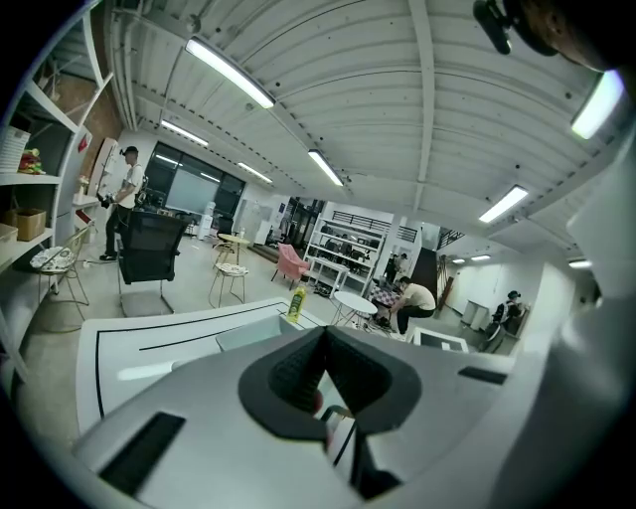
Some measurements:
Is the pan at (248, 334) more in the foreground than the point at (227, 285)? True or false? True.
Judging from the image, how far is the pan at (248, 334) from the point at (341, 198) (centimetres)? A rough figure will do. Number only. 464
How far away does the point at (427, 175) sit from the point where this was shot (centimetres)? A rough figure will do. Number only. 212
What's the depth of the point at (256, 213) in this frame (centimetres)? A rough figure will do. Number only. 478
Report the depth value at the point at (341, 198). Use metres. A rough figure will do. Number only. 4.43
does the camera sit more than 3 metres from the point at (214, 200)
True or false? True.
